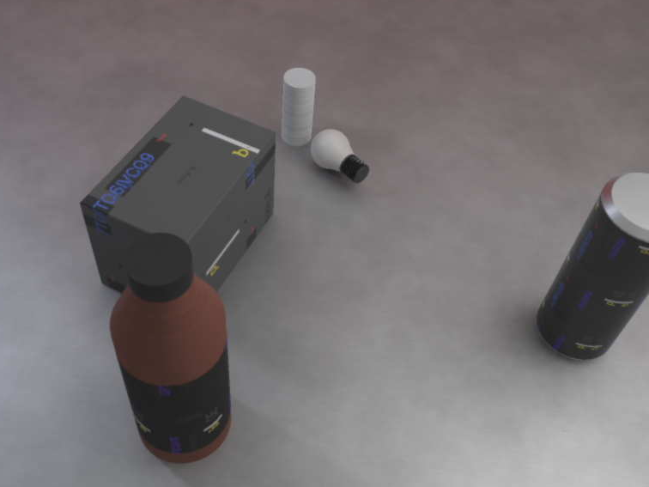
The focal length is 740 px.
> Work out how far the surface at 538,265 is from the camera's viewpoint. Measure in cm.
Approximately 55.4 cm.
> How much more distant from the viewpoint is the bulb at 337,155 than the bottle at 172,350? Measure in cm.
About 22.9 cm further away.
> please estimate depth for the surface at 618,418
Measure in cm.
48.0 cm.
